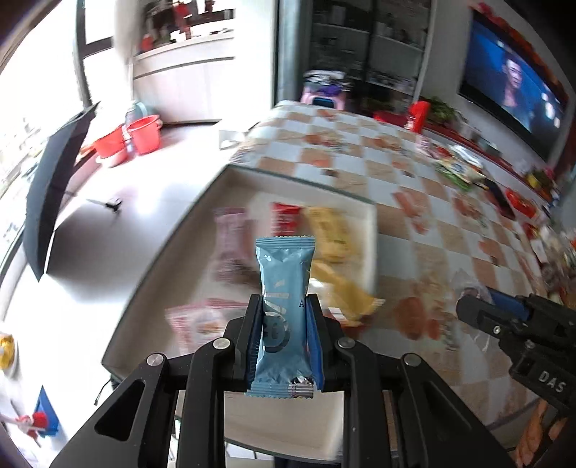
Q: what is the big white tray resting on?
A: it's resting on a table with a checkered, patterned cover.
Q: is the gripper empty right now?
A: no, it's holding something
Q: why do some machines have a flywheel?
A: a flywheel stores spinning energy so the machine runs more smoothly.
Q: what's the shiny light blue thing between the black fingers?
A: it's a light blue foil packet.
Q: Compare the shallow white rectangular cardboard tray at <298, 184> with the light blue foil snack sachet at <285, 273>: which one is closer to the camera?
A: The light blue foil snack sachet
